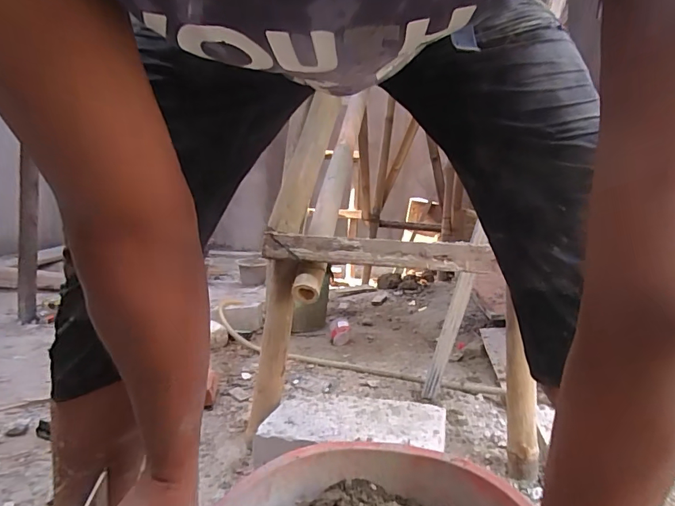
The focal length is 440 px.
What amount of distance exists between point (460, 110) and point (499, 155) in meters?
0.07

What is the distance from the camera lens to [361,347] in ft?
5.58

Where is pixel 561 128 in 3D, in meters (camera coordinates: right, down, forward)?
(0.223, -0.124, 0.415)

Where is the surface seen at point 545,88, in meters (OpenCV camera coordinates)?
(0.213, -0.168, 0.430)

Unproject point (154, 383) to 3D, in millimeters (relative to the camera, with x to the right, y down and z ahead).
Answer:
(-165, 119, 419)

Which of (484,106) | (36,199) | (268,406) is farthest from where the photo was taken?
(36,199)

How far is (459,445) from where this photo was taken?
0.94m

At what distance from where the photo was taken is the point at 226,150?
534 millimetres

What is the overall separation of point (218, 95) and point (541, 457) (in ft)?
2.75

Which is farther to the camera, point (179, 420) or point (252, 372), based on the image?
point (252, 372)

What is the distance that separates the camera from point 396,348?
1628mm

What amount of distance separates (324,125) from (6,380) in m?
1.21

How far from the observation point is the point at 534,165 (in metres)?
0.43

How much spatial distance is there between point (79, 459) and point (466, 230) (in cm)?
258.5

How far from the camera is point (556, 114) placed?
42.1 centimetres

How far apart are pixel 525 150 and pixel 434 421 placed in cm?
58.0

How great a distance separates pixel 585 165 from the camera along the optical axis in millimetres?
393

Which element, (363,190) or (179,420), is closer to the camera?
(179,420)

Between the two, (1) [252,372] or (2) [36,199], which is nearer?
(1) [252,372]

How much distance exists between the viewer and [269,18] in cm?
22.2

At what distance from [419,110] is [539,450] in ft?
2.25

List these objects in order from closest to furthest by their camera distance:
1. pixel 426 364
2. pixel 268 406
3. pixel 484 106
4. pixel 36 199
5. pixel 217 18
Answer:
pixel 217 18 < pixel 484 106 < pixel 268 406 < pixel 426 364 < pixel 36 199

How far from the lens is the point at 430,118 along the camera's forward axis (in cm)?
54.4
